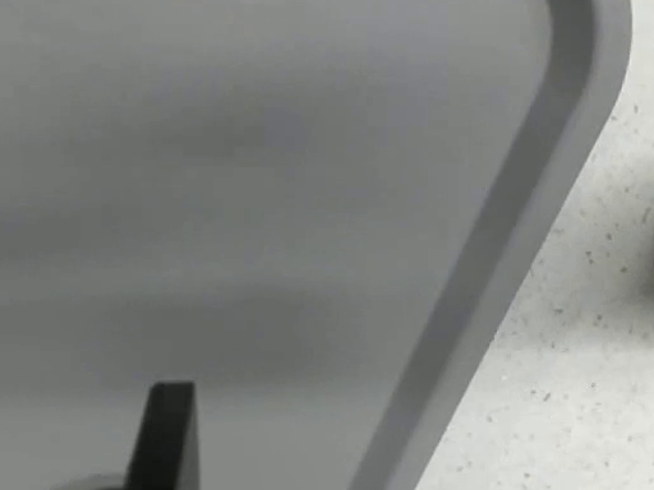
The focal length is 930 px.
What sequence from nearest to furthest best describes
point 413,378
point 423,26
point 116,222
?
point 423,26, point 116,222, point 413,378

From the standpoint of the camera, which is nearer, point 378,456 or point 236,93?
point 236,93

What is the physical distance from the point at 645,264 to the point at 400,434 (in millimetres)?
111

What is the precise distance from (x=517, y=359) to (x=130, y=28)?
7.49 inches

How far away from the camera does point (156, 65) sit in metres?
0.30

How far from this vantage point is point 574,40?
30.5cm

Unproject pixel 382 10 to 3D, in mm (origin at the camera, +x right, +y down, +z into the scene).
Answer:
(17, -74, 303)

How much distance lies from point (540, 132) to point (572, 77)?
2.0 cm

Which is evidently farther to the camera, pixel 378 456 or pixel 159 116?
pixel 378 456

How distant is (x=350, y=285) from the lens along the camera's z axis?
34.4cm

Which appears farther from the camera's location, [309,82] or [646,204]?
[646,204]

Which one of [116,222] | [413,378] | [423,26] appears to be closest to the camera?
[423,26]

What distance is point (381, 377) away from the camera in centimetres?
36.3

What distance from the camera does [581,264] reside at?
1.150ft

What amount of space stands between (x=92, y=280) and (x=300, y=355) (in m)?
0.08

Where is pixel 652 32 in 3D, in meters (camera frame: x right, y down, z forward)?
(0.105, -0.068, 0.315)

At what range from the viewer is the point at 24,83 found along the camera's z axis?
30.4 centimetres

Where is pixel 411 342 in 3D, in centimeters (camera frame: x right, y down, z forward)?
(3.2, 3.8, 35.7)

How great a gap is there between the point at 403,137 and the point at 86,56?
0.11 meters

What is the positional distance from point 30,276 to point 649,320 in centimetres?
23.4

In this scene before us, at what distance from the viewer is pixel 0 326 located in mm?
341

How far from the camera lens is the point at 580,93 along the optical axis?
30.5 centimetres

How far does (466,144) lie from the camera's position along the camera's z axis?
32.4cm
